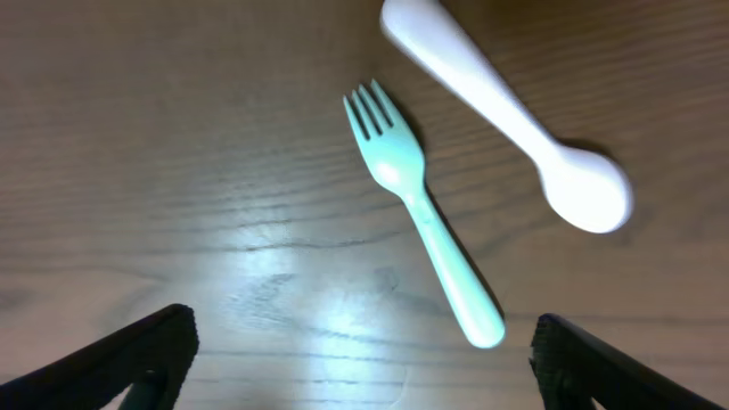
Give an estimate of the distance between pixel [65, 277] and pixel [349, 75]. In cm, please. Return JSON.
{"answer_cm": 20}
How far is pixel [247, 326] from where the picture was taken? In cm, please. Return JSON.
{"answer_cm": 22}
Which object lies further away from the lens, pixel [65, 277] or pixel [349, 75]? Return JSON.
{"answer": "pixel [65, 277]"}
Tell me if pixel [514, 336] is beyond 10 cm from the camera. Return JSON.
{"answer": true}
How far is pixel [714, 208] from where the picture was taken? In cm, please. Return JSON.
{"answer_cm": 19}
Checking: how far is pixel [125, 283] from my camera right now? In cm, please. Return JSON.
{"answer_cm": 21}
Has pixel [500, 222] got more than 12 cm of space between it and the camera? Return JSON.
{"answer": true}
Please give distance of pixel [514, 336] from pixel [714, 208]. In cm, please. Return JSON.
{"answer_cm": 12}
